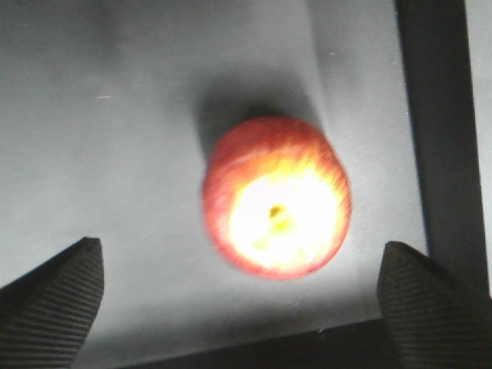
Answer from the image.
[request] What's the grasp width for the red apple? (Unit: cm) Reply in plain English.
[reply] About 6.8 centimeters, judging by the image.
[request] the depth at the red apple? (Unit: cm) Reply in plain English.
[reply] 16.5 centimeters or so.
